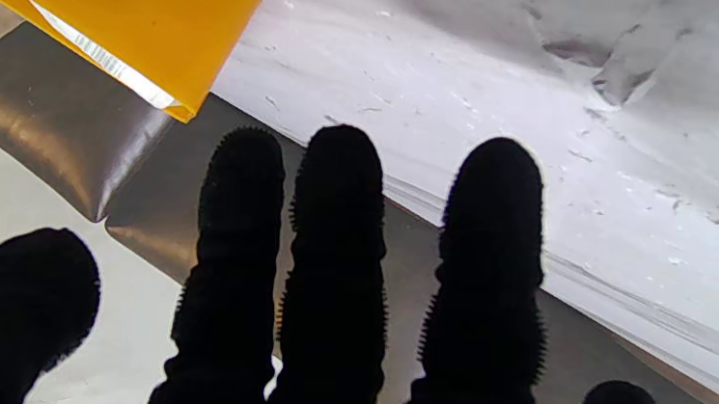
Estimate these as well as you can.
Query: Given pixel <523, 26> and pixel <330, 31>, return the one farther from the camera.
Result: pixel <330, 31>
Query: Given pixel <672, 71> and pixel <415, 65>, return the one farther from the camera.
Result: pixel <415, 65>
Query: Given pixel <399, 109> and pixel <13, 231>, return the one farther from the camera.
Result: pixel <13, 231>
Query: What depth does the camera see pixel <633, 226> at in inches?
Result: about 9.0 in
